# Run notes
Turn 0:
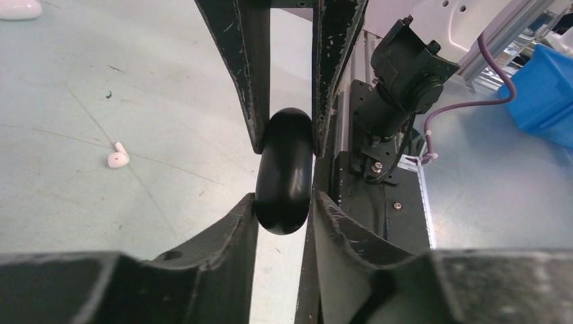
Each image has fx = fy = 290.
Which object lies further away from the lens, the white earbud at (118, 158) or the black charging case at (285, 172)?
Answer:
the white earbud
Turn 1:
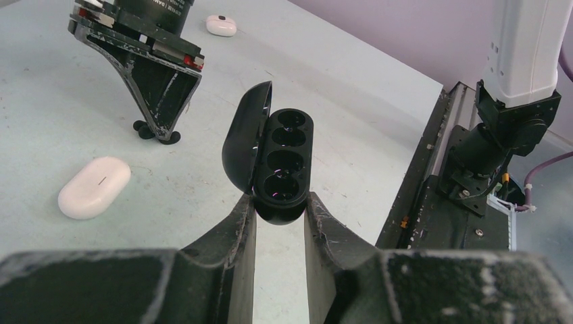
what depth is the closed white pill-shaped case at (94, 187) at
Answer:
0.251 m
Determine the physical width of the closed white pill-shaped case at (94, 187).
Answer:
0.041 m
